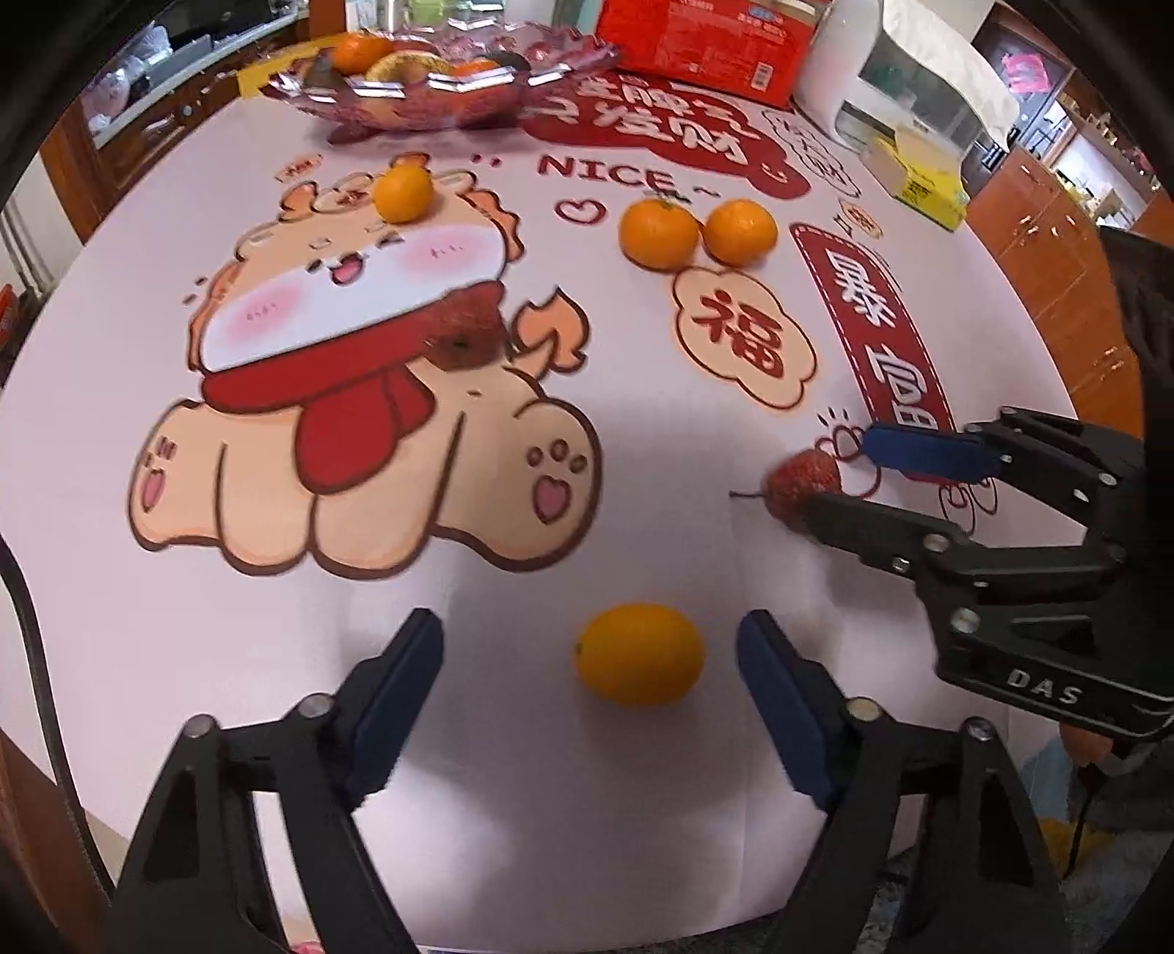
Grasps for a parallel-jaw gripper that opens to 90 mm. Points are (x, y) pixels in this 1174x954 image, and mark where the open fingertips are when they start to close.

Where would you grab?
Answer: [[613, 224], [675, 280]]

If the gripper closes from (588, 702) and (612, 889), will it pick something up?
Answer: No

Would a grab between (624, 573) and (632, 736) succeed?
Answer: Yes

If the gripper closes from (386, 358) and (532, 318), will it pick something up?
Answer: Yes

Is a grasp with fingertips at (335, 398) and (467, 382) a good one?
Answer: No

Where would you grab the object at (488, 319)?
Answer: [[398, 349], [527, 335]]

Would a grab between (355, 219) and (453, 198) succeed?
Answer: Yes

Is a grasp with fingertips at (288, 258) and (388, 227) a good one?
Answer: No

